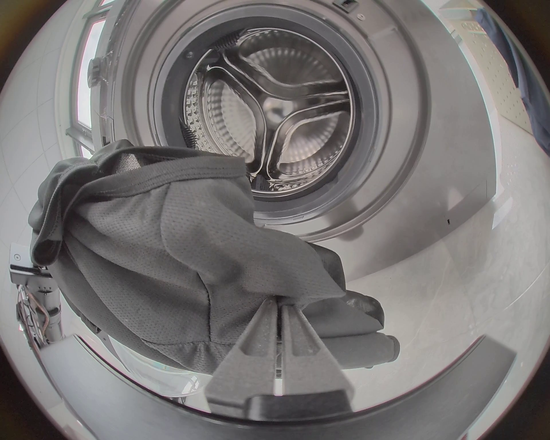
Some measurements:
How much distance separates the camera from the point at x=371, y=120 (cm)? The z-distance from the camera to the point at x=371, y=120 is 13.4 centimeters.
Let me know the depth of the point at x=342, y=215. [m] Relative to the camera, the point at x=342, y=215 sits at a depth of 0.259 meters.
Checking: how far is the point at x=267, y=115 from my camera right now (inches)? The point at x=267, y=115 has a depth from the camera of 14.9 inches.
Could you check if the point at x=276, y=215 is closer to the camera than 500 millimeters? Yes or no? Yes.
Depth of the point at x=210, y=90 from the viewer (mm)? The z-distance from the camera to the point at x=210, y=90 is 355 millimeters.
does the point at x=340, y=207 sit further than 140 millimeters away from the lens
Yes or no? Yes.
